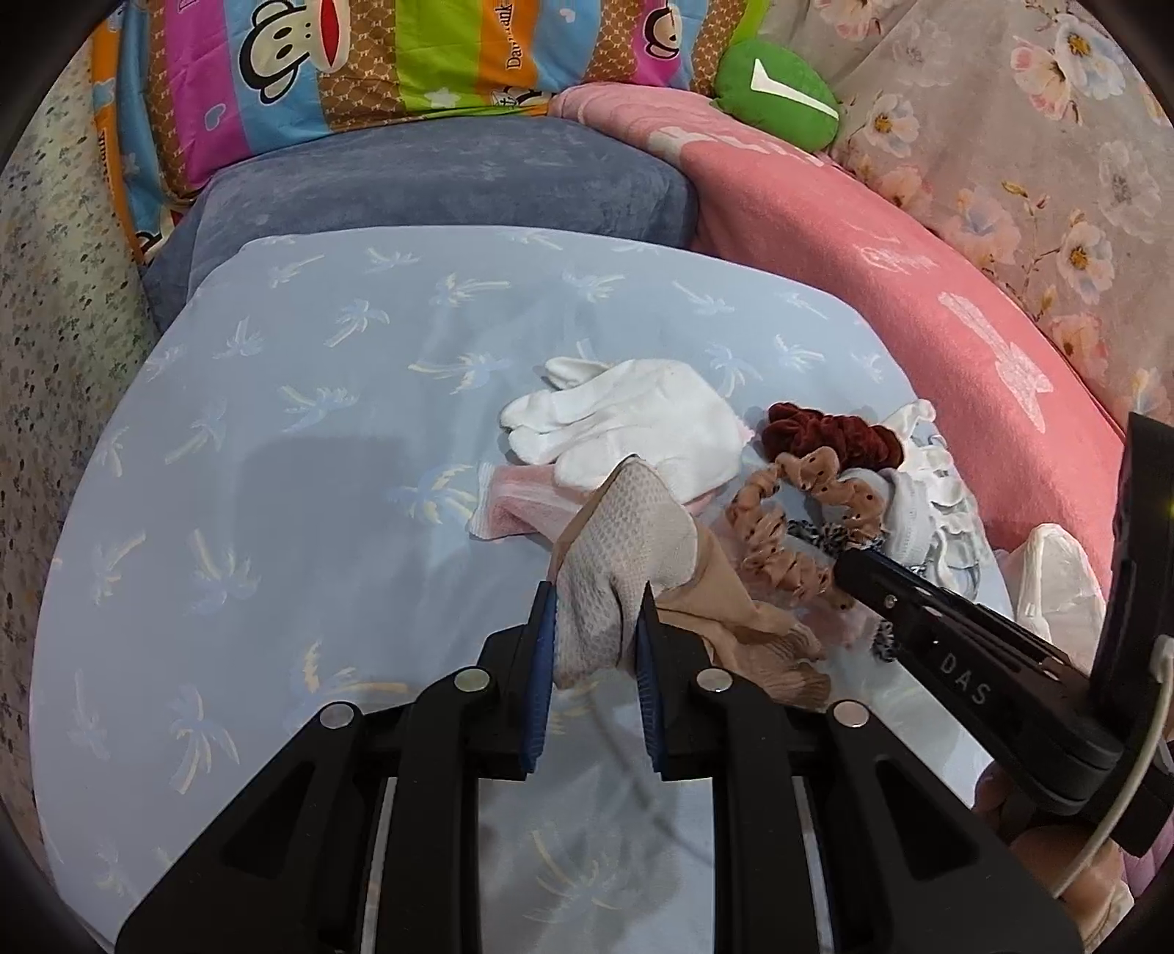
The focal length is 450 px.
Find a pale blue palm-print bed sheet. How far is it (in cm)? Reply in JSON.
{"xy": [266, 551], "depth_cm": 16.3}
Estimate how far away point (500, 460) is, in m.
0.21
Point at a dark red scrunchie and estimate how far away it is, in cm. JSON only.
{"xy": [797, 428], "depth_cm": 22.7}
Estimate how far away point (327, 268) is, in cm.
28.5
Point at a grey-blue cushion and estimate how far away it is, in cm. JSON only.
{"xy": [462, 170], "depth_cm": 44.5}
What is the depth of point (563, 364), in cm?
23.9
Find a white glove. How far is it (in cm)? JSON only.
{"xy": [654, 409], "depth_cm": 22.2}
